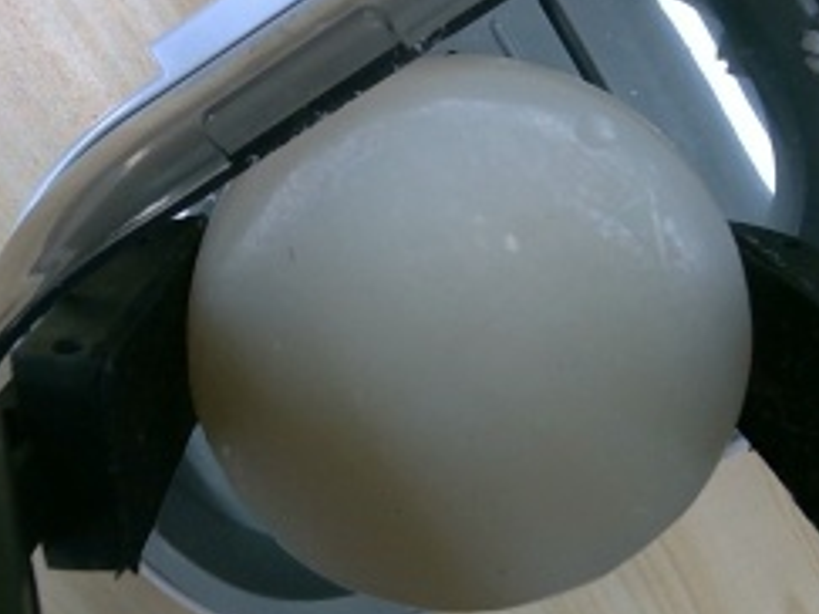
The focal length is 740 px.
I'd like to know the width of the pale round soap. (in centimeters) 6cm
Report the depth value at the pale round soap. (in centimeters) 7cm
